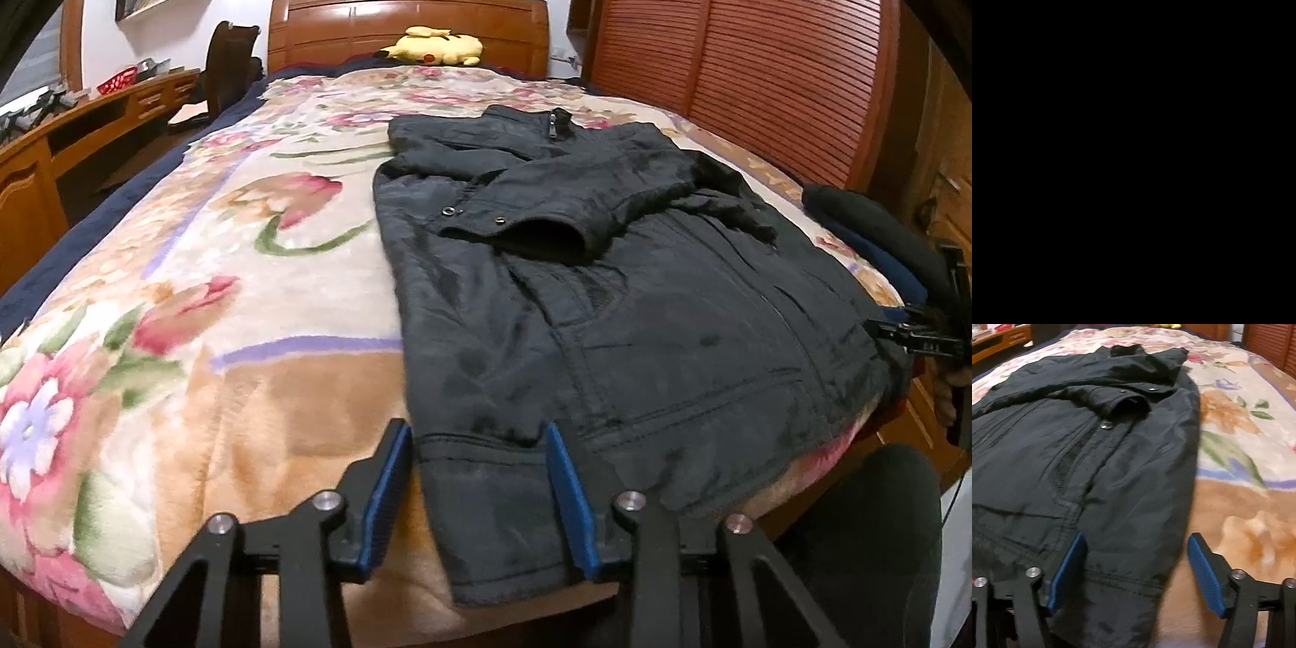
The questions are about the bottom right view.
**The jacket at (1052, 464) further away than point (1116, 353)? Return a boolean.**
false

**From this vantage point, how far off is point (1251, 584) in cm?**
6

**Which sits further from the lens, point (1079, 366) or point (1164, 400)?**
point (1079, 366)

**how far away is point (1289, 452) from the camera in this shot
Report lengths in cm.**
21

**Figure out whether point (1253, 442) or point (1120, 505) is nearer the camera.**
point (1120, 505)

**How far apart are the jacket at (1052, 464) and point (1116, 353) in real space, point to point in cm?**
48

**Give an estimate of the distance between point (1253, 442) and point (1079, 366). Report lengths in cm.**
33

